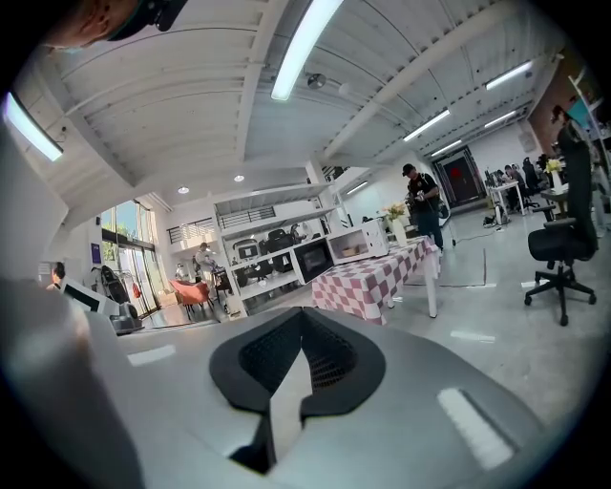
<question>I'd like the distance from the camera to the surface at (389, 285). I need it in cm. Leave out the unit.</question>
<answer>71.6</answer>
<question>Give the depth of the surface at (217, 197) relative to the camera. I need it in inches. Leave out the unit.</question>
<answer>197.2</answer>
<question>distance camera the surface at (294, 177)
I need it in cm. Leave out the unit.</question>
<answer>507.1</answer>
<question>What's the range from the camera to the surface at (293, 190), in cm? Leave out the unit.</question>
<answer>216.1</answer>
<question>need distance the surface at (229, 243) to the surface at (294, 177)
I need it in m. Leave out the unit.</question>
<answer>3.876</answer>
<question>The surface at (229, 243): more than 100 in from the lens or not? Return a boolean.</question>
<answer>false</answer>
